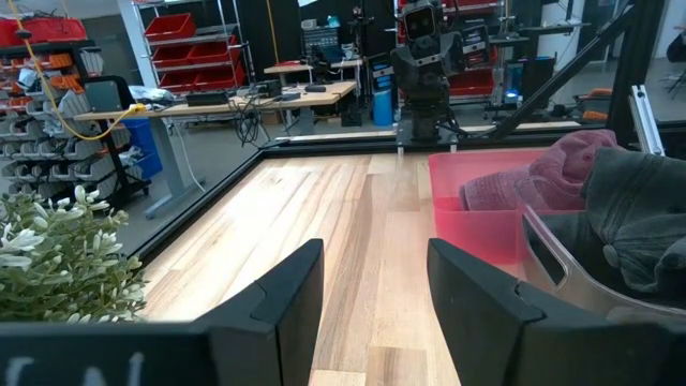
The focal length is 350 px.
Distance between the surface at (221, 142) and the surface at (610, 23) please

About 391 cm.

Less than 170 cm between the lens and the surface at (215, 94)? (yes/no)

No.

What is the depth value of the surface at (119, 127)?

About 320 cm.

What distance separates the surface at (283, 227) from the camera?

About 51 cm.

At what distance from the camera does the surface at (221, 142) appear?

About 400 cm.

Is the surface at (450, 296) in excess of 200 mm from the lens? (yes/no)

No.

